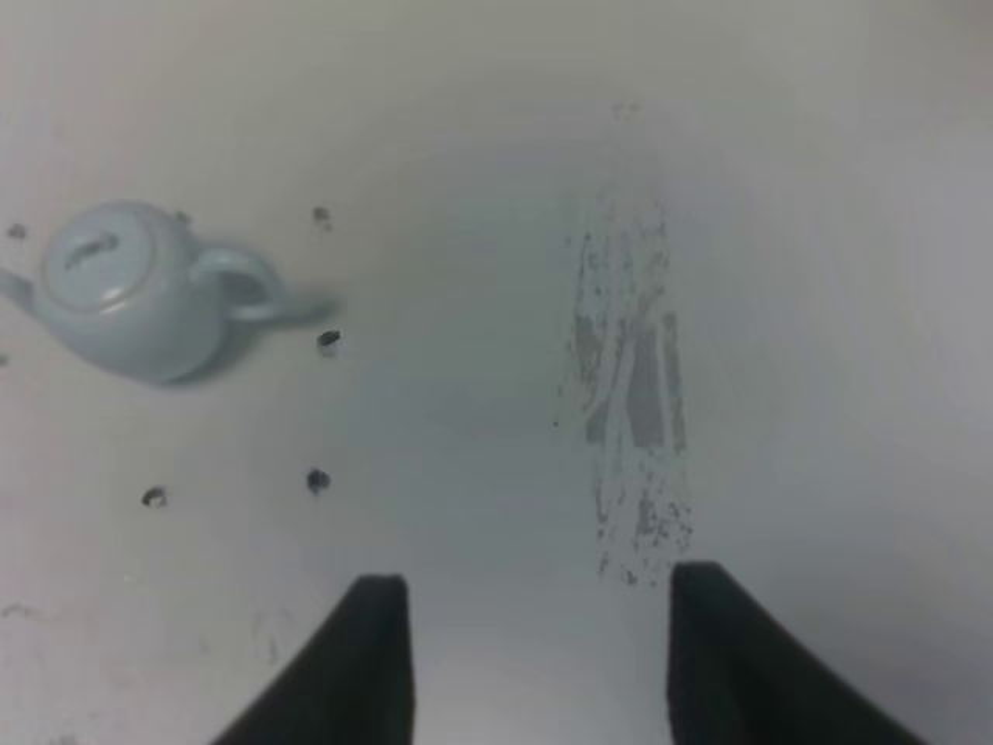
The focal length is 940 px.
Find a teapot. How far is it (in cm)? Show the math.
Location: (132, 303)
Opposite edges: (119, 375), (191, 230)
Size in the image = √((191 − 119)² + (375 − 230)²) = 162 px
Physical size ≈ 6.9 cm
Distance = focal length × physical size ÷ size in the image = 940 × 6.9 ÷ 162 = 40.0 cm
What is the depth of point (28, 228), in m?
0.481
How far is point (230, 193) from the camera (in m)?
0.477
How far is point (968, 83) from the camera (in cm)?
45.1
